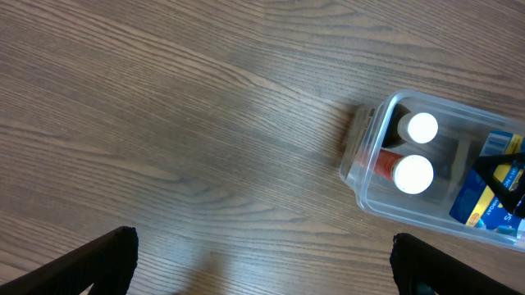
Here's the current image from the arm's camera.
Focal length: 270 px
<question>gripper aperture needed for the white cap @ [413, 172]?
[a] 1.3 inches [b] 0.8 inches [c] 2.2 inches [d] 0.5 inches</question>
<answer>a</answer>
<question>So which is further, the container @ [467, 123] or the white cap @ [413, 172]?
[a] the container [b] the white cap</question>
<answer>a</answer>
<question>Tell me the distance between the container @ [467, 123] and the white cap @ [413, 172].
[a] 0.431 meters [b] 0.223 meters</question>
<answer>b</answer>
